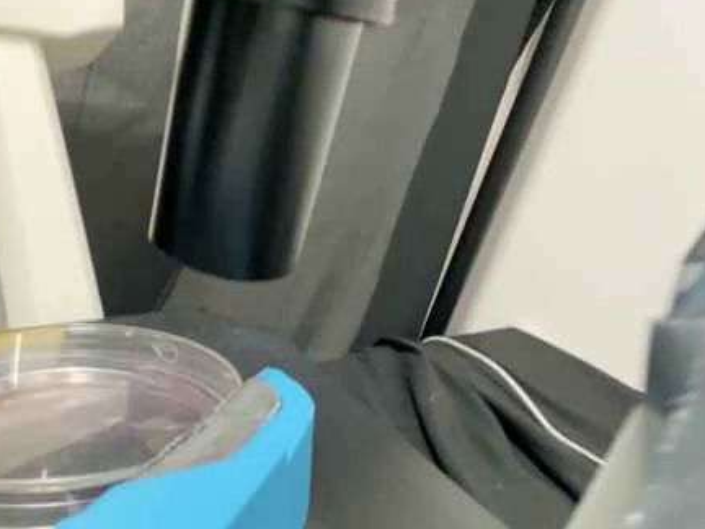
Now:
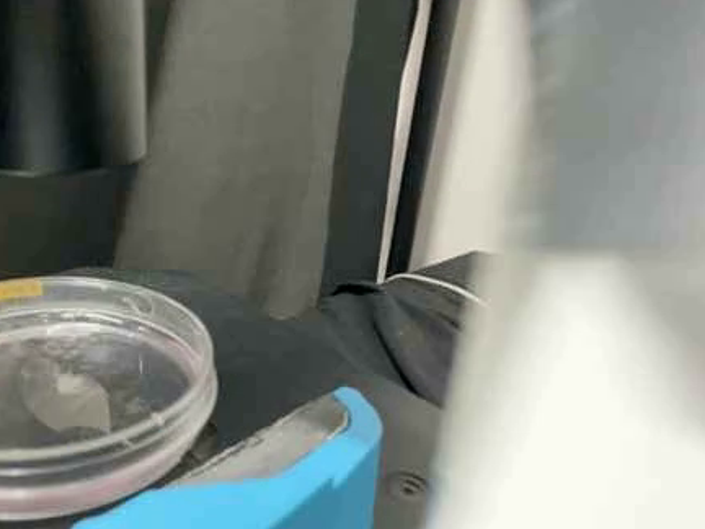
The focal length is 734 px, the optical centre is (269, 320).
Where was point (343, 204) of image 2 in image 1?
[398, 260]
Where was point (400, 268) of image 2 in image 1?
[438, 330]
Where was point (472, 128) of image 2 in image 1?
[535, 212]
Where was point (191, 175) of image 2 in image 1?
hidden
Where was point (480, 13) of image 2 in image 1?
[564, 108]
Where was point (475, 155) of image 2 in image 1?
[533, 239]
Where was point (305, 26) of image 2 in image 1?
[398, 92]
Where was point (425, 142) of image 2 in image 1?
[487, 216]
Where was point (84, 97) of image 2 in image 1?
[269, 225]
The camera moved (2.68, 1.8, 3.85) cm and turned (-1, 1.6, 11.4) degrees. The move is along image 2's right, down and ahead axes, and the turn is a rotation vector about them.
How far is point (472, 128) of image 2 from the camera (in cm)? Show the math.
In image 1: (535, 212)
Lens distortion: small
Corrected for the turn = (535, 212) rotated by (1, -1.6, -11.4) degrees = (485, 152)
Disparity in y = 152 − 128 = 24 px
Pixels from centre = 152 − 320 = -168 px
Depth = (focal length × move down − pixels from centre × move ahead) ÷ disparity = (734 × 1.8 − (-168) × 3.85) ÷ 24 = (1321.2 − (-646.8)) ÷ 24 = 1968 ÷ 24 = 82.0 cm
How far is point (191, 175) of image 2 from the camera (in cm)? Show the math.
In image 1: hidden, so can't triangulate
Depth by eye ≈ 70.1 cm
